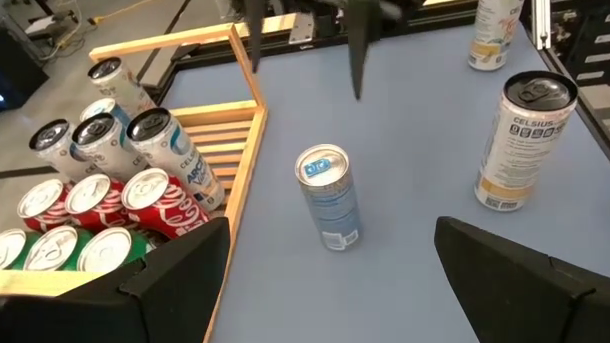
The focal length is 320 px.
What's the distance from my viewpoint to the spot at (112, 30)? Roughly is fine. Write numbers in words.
three hundred fifteen centimetres
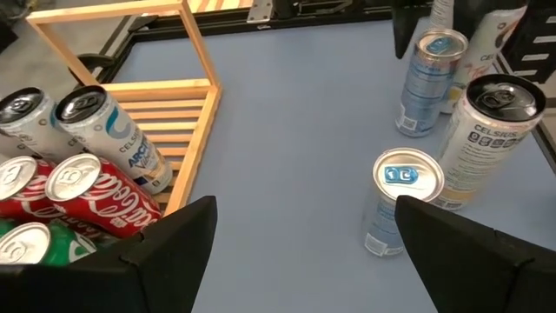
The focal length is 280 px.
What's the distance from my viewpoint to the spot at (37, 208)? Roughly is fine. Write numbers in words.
twenty-eight centimetres
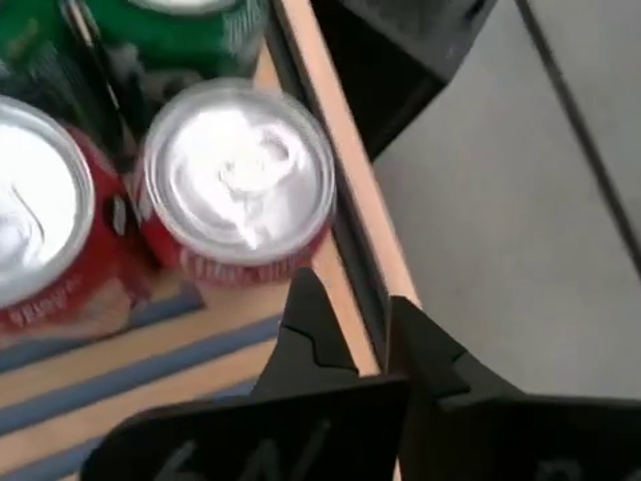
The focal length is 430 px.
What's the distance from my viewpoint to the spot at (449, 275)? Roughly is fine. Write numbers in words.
one hundred fourteen centimetres
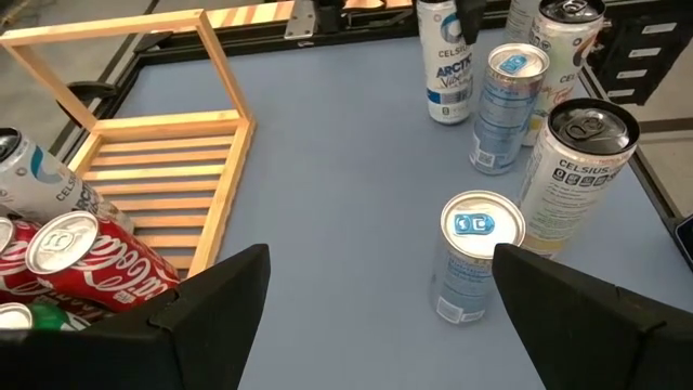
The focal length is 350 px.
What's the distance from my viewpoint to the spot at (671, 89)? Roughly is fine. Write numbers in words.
one hundred fifty-three centimetres
